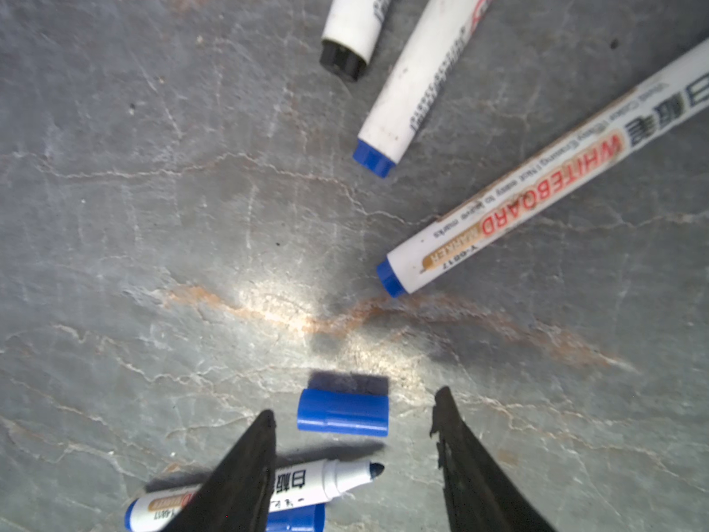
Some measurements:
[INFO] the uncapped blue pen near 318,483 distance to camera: 12.6 centimetres
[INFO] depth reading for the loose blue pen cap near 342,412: 11.4 centimetres
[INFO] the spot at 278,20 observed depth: 8.9 centimetres
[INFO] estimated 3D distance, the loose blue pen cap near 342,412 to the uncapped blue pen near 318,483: 3.6 centimetres
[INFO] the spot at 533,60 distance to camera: 8.3 centimetres
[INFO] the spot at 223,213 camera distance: 10.9 centimetres
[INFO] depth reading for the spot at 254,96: 9.6 centimetres
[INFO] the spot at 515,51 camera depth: 8.3 centimetres
